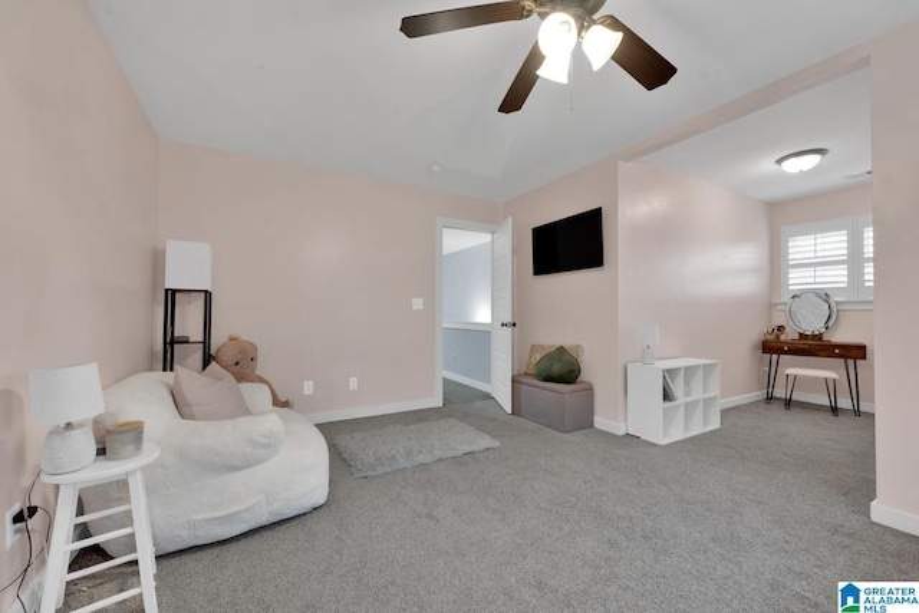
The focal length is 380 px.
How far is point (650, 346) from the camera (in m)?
3.34
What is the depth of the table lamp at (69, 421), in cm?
117.7
